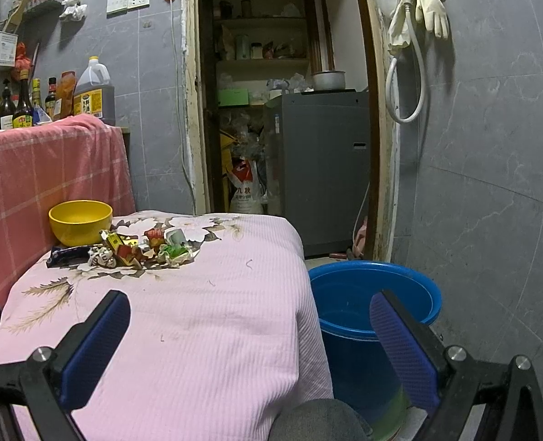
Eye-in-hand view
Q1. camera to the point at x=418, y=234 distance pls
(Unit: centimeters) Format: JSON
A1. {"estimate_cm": 100.3}

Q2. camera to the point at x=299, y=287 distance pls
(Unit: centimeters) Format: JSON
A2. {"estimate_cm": 34.1}

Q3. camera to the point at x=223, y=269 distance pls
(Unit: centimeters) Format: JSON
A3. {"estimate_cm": 37.6}

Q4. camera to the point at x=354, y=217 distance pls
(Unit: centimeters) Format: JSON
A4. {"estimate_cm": 143.2}

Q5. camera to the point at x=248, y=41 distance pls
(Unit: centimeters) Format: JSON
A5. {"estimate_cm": 189.3}

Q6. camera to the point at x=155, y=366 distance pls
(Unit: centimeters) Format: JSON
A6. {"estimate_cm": 21.6}

